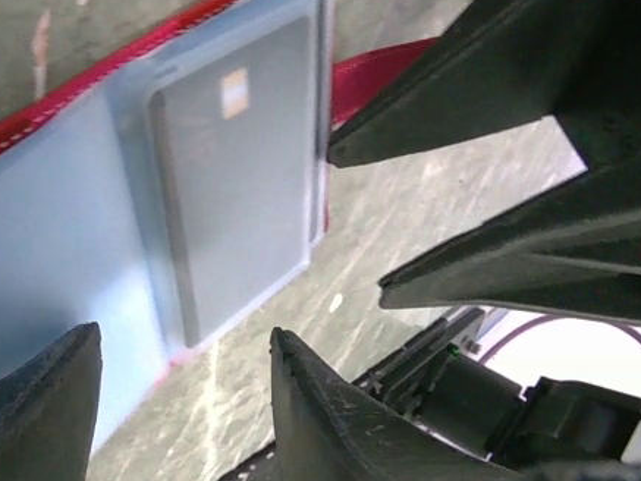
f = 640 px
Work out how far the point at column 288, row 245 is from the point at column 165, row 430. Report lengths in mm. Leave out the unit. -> 79
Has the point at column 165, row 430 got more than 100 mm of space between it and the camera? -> Yes.
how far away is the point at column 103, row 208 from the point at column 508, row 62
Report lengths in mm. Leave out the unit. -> 118
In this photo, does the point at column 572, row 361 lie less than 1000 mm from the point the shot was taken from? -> Yes.
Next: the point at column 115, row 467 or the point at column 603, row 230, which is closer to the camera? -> point at column 603, row 230
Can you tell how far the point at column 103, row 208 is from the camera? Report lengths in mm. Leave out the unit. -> 136
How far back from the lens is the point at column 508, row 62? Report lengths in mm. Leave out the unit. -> 187
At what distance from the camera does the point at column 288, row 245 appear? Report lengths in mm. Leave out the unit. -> 207
